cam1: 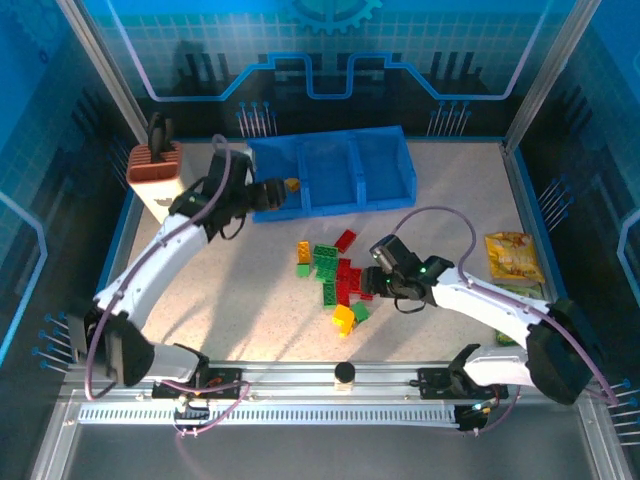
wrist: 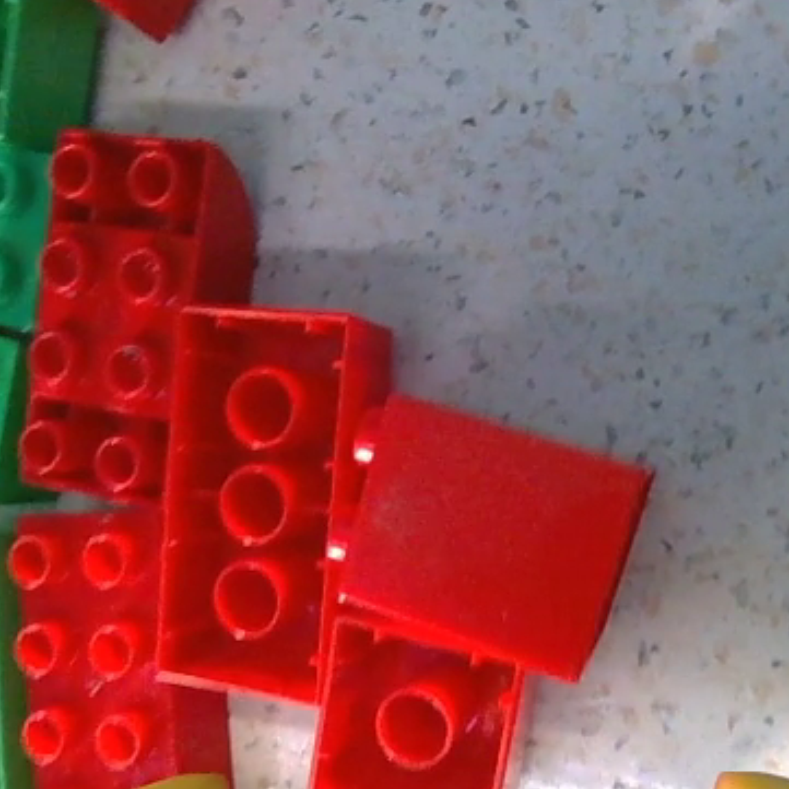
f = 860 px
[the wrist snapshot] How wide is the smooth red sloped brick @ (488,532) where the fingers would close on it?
Approx. 38 mm.
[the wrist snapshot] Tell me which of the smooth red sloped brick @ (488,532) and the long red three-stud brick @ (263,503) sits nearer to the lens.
The smooth red sloped brick.
